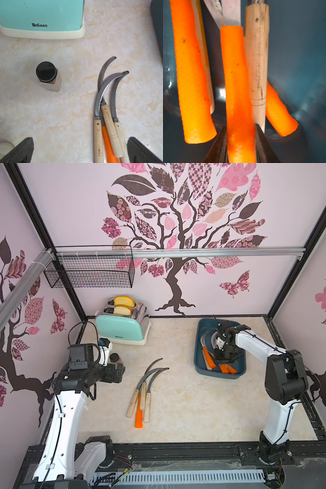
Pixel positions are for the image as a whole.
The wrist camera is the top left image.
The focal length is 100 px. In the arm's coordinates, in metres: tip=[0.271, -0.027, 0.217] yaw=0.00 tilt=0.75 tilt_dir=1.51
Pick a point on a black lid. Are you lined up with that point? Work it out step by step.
Black lid: pixel (48, 76)
Where the gripper would land if lowered straight down: (74, 126)
Gap right in the image ≈ -0.059 m
Gap up in the image ≈ 0.101 m
Image right, in the arm's axes = (cos(yaw), sin(yaw)) = (cos(0.00), sin(0.00)) = (1.000, 0.000)
Image up, in the arm's axes = (-sin(yaw), cos(yaw)) = (0.000, 1.000)
Move = gap right × image right + gap up × image up = -0.059 × (1.000, 0.000) + 0.101 × (0.000, 1.000) = (-0.059, 0.101) m
Target = tip + move = (0.271, -0.027) + (-0.059, 0.101) = (0.212, 0.074) m
Length of the move = √((-0.059)² + 0.101²) = 0.117 m
Lined up (within 0.02 m)? 0.117 ≥ 0.02, so no
